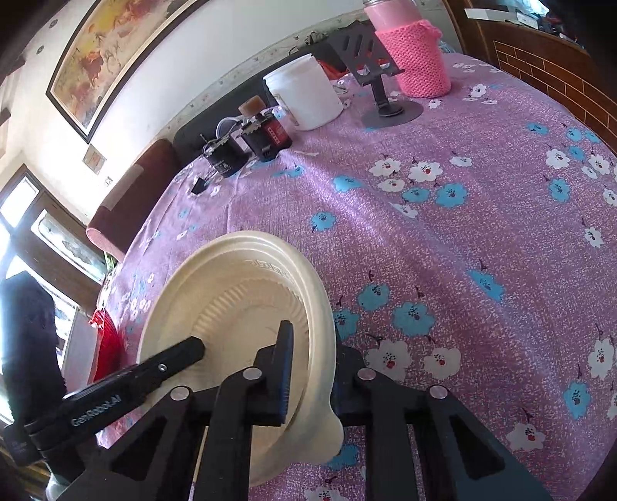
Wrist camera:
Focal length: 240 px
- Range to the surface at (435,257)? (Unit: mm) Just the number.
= 122
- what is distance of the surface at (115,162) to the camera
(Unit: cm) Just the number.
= 162.9
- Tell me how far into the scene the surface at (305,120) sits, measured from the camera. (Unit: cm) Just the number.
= 29.6
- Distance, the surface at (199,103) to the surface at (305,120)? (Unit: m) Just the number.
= 1.611
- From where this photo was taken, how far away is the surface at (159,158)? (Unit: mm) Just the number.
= 1416
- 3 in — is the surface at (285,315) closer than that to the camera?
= No.
